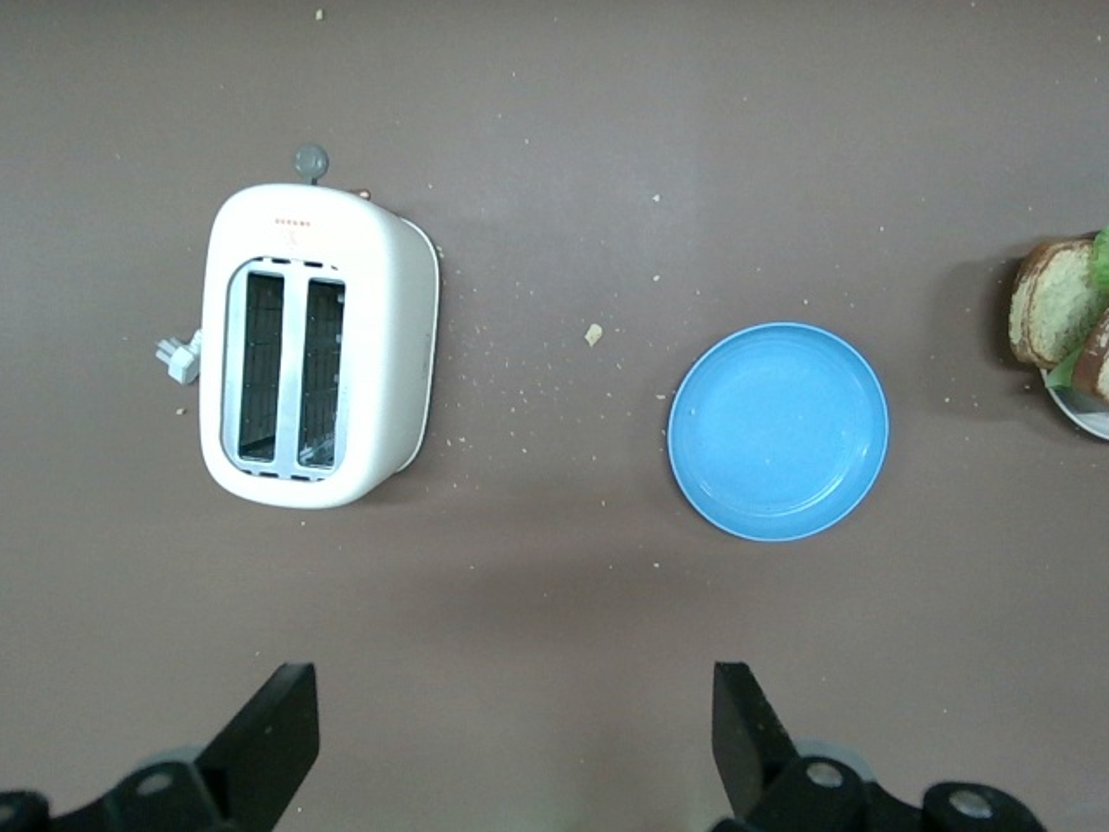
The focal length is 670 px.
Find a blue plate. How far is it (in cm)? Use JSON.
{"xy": [780, 432], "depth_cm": 61.5}
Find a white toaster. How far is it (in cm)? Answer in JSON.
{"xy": [317, 370], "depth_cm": 47.9}
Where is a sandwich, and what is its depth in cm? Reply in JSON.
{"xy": [1054, 305], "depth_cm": 54.6}
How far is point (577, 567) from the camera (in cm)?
64.0
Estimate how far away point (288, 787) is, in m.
0.132
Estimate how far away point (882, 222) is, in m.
0.593
